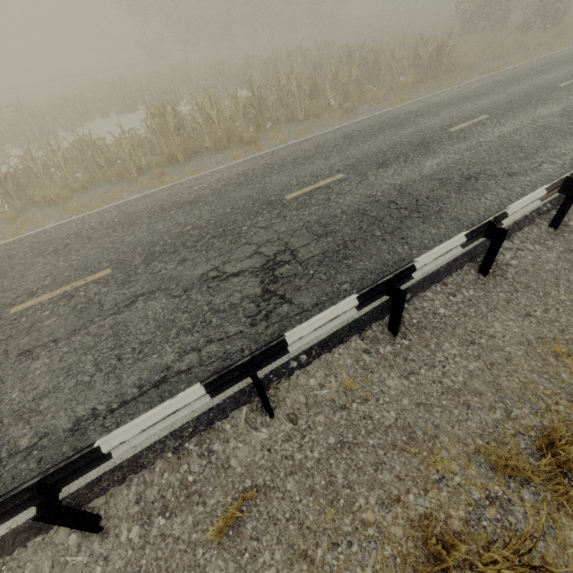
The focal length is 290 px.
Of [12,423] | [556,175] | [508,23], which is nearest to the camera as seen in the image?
[12,423]

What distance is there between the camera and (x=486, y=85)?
38.9 feet

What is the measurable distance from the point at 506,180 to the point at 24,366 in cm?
964

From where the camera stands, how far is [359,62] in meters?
17.1

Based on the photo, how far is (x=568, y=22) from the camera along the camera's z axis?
776 inches

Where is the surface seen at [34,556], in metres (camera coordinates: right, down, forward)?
(-2.47, 2.64, 2.80)

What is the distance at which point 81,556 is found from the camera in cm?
277

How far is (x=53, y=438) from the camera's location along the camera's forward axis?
3.46m

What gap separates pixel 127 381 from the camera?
387 cm

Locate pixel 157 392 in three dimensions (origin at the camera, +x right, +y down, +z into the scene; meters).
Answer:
(-1.68, 1.38, 3.73)

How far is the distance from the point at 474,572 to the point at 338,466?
1297mm

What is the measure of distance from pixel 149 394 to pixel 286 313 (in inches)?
84.0

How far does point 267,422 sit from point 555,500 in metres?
2.84

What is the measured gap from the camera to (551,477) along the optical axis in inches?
108

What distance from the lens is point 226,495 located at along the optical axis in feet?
9.80

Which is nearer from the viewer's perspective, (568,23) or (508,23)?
(568,23)

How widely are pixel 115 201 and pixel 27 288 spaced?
4.06 m

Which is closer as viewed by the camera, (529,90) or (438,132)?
(438,132)

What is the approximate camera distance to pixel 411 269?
150 inches

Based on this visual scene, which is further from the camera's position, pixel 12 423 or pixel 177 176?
pixel 177 176

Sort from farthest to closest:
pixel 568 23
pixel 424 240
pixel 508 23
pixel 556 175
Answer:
1. pixel 508 23
2. pixel 568 23
3. pixel 556 175
4. pixel 424 240

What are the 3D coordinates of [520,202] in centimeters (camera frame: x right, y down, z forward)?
(372, -133, 455)
